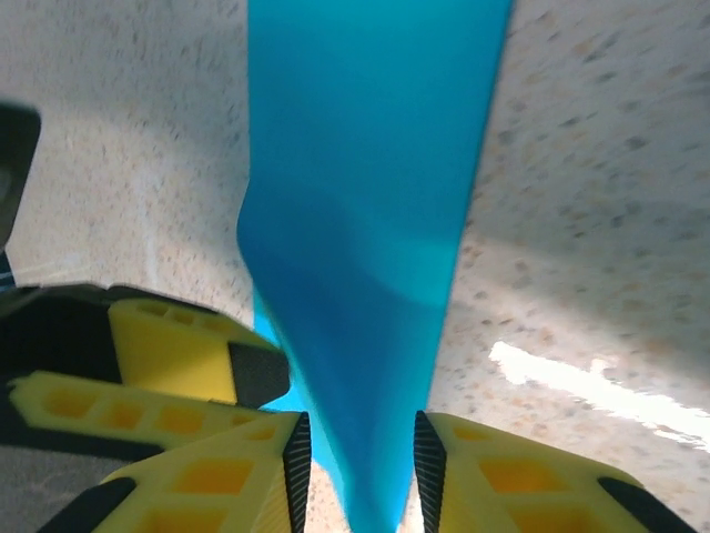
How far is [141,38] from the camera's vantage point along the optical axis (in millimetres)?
202

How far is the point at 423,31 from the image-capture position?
0.11 metres

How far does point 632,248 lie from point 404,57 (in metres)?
0.07

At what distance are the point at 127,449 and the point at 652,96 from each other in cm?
12.6

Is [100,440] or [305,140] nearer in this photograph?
[100,440]

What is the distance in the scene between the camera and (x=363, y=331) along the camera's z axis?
0.16 meters

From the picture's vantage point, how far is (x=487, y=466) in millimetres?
69

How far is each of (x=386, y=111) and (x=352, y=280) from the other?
0.190 ft

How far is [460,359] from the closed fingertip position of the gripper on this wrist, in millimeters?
51

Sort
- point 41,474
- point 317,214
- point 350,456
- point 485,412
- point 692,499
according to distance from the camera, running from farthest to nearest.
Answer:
point 350,456
point 317,214
point 485,412
point 692,499
point 41,474

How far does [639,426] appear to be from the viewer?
0.10m

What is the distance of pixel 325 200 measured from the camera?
0.499 feet

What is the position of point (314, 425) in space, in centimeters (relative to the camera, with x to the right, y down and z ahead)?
(-1.9, 6.8, 19.1)

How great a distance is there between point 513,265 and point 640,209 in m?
0.03

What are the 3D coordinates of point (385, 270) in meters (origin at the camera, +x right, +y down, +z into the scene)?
(0.009, 0.000, 0.142)

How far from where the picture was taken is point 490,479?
0.227 feet

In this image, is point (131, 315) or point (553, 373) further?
point (131, 315)

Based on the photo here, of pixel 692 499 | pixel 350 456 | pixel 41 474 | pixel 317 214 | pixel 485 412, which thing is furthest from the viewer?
pixel 350 456

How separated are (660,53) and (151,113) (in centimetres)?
21.1

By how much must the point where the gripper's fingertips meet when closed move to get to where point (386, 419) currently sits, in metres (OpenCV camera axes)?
(0.010, 0.020, 0.067)

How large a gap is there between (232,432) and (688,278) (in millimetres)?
96

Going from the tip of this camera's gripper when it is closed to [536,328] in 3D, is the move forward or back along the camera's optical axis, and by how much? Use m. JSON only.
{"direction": "forward", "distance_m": 0.022}

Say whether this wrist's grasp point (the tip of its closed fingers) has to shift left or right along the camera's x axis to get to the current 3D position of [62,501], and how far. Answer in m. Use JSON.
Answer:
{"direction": "left", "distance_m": 0.058}

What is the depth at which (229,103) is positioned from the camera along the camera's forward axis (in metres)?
0.17

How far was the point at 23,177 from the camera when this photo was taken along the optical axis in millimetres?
122

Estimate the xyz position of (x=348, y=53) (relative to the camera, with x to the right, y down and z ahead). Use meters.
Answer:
(-0.002, -0.065, 0.129)
